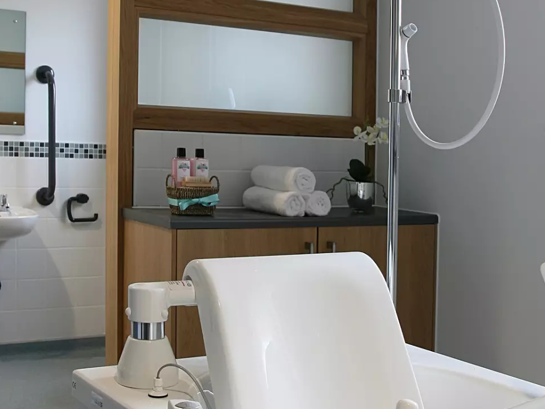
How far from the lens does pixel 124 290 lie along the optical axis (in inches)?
109

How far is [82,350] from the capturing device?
13.8 ft

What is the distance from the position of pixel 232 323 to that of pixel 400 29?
0.89 m

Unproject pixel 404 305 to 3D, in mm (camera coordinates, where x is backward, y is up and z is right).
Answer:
(-2702, -371, 484)

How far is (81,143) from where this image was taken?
4.15 metres

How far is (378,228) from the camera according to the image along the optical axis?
105 inches

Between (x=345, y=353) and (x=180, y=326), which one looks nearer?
(x=345, y=353)

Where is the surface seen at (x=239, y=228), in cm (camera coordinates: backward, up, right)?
(-246, -8, -11)

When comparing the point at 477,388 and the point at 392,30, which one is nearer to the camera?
the point at 477,388

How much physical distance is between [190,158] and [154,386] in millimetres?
1445

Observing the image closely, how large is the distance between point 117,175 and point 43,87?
5.04 ft

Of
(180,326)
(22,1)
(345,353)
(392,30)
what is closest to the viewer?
(345,353)

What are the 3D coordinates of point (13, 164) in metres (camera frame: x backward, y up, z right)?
(-3.99, 0.22, -1.38)

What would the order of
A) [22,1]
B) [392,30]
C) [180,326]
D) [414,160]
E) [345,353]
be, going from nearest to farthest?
[345,353] → [392,30] → [180,326] → [414,160] → [22,1]

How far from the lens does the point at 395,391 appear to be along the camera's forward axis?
1414mm

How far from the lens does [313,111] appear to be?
3.11 metres

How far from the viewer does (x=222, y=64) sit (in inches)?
115

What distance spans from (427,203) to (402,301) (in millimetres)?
407

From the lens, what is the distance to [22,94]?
13.0 feet

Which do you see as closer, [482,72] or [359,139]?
[482,72]

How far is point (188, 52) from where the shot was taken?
2.87 meters

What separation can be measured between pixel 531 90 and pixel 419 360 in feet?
3.64

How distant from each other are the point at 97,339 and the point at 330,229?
7.10 feet
